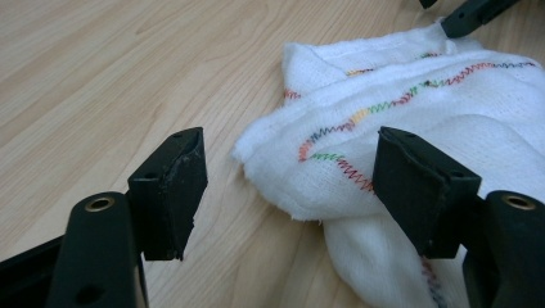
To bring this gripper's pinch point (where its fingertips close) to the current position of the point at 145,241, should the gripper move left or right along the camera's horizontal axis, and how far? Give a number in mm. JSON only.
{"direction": "left", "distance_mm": 44}

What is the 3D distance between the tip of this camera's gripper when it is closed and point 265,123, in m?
0.041

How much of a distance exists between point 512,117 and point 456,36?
10.9 centimetres

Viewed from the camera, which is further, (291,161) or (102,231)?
(291,161)

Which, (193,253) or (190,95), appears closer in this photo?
(193,253)

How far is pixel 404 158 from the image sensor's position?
0.084m

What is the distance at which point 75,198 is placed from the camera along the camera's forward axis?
0.144 meters

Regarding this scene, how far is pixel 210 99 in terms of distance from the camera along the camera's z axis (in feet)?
0.582

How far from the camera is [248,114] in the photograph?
17.2 centimetres

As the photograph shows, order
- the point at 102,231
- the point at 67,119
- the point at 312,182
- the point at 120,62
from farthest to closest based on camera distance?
the point at 120,62 → the point at 67,119 → the point at 312,182 → the point at 102,231

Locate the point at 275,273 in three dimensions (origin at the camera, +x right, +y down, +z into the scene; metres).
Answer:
(0.001, 0.055, 0.128)

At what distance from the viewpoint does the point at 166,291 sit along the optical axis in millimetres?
124

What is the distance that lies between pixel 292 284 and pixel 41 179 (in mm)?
143

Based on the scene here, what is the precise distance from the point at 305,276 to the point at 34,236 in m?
0.132

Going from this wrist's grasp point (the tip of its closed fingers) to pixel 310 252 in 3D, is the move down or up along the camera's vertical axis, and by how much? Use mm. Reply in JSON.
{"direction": "down", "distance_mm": 45}

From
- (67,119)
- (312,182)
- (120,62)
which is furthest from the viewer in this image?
(120,62)

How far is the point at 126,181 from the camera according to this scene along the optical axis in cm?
14.9

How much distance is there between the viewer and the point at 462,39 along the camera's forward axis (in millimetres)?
198

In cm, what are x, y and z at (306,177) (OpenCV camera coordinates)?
(1.5, 1.0, 12.3)

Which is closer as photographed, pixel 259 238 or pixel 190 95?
pixel 259 238

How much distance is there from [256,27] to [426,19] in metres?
0.134

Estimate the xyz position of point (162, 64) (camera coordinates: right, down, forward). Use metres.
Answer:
(-0.076, -0.062, 0.192)

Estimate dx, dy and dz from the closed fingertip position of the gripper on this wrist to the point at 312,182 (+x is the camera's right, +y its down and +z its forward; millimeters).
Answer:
(8, 10, 10)

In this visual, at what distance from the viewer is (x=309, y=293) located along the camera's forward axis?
124 millimetres

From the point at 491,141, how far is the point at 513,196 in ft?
0.126

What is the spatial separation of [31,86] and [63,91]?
2.3cm

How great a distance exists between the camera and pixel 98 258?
0.054 metres
